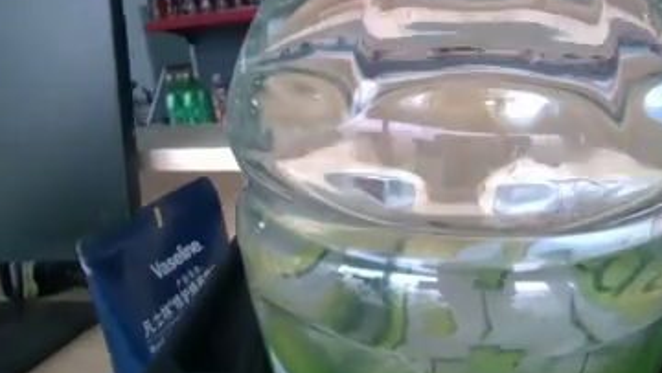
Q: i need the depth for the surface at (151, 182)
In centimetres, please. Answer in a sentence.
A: The distance from the camera to the surface at (151, 182) is 54.6 centimeters.
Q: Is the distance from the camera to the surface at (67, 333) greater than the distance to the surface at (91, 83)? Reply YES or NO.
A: YES.
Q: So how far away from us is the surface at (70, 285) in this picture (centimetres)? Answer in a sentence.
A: The surface at (70, 285) sits 71.6 centimeters from the camera.
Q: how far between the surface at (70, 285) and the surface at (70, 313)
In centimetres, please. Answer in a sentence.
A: The distance from the surface at (70, 285) to the surface at (70, 313) is 7.7 centimeters.
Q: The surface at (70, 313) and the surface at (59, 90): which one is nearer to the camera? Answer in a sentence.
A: Of the surface at (70, 313) and the surface at (59, 90), nearest the camera position is the surface at (59, 90).
